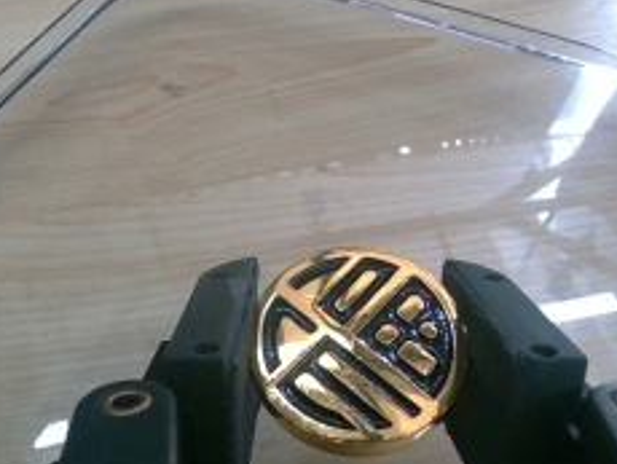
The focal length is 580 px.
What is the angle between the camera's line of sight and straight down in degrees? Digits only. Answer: 38
